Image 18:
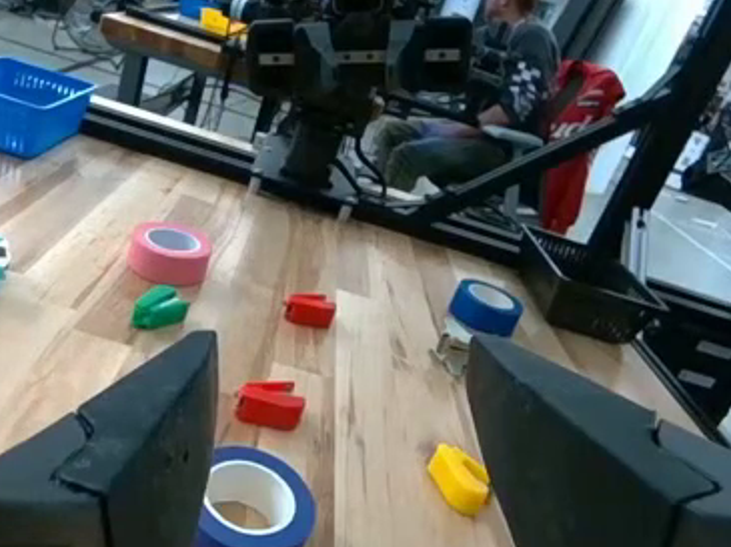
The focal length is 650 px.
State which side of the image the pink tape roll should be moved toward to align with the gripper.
right
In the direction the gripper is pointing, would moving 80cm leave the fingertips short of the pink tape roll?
no
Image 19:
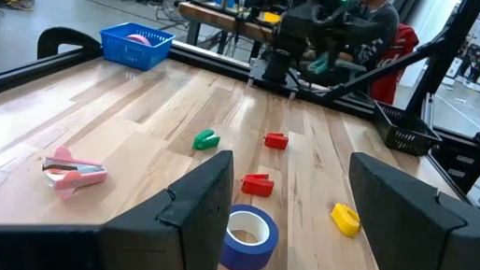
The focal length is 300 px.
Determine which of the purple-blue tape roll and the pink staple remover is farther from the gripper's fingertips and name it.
the pink staple remover
